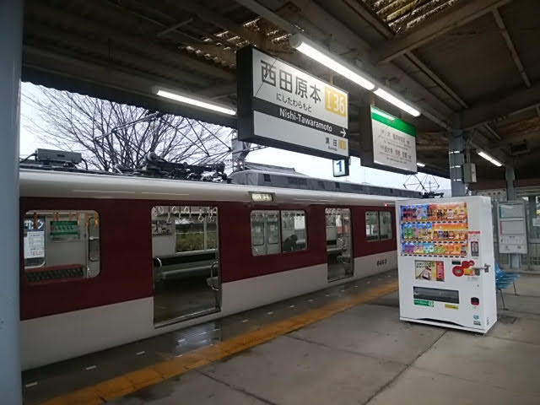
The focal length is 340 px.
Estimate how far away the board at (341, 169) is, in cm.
660.0
